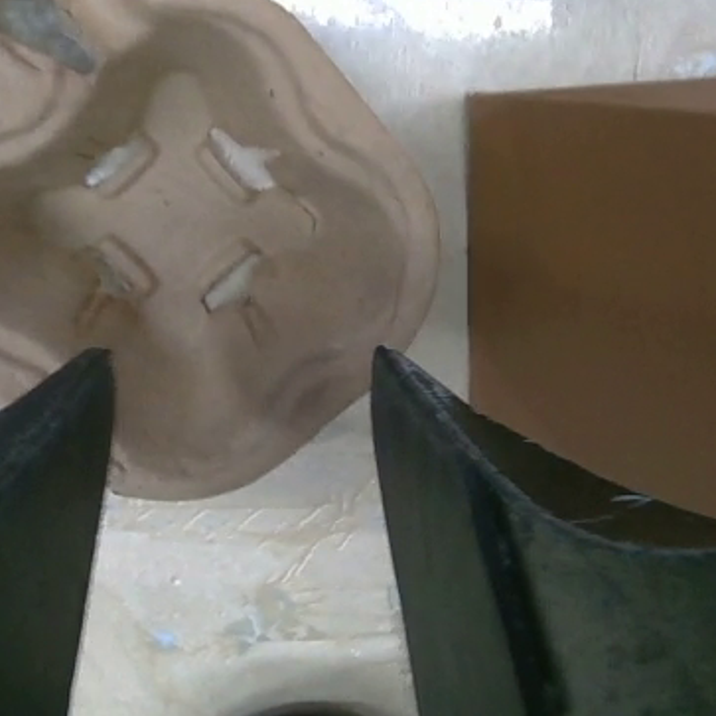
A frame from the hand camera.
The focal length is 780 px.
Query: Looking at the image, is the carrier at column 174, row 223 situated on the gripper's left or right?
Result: left
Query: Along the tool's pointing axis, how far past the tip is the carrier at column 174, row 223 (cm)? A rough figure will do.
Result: 6
